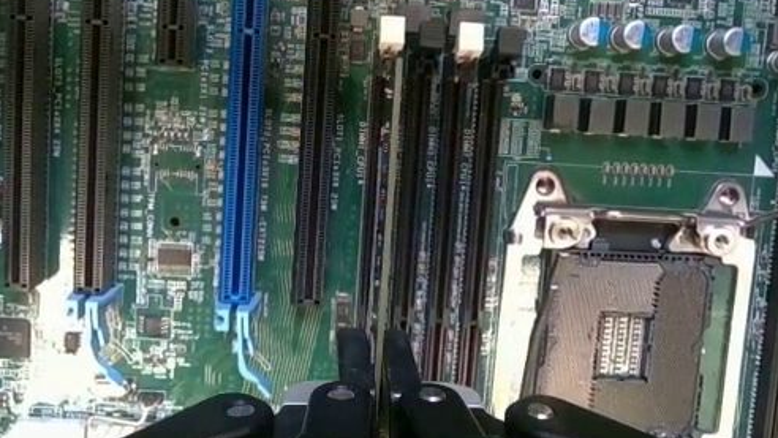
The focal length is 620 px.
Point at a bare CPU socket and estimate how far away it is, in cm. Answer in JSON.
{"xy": [625, 329], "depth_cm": 18.5}
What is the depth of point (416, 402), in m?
0.108
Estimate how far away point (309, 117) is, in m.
0.173
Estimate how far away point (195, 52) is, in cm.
17.7
